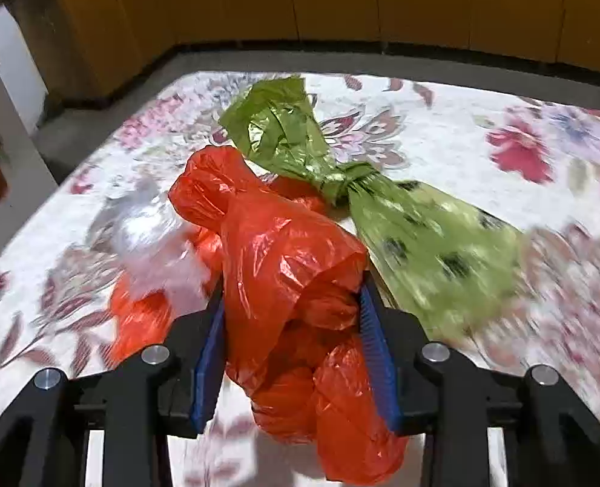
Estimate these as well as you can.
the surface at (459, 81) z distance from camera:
121 centimeters
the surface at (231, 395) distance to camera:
17 centimeters
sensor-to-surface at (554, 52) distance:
107 centimeters
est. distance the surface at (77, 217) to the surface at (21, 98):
195 centimeters
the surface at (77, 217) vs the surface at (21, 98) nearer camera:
the surface at (77, 217)
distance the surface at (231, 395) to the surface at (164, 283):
6 centimeters
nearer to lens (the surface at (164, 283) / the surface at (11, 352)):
the surface at (164, 283)
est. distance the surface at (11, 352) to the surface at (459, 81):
146 centimeters
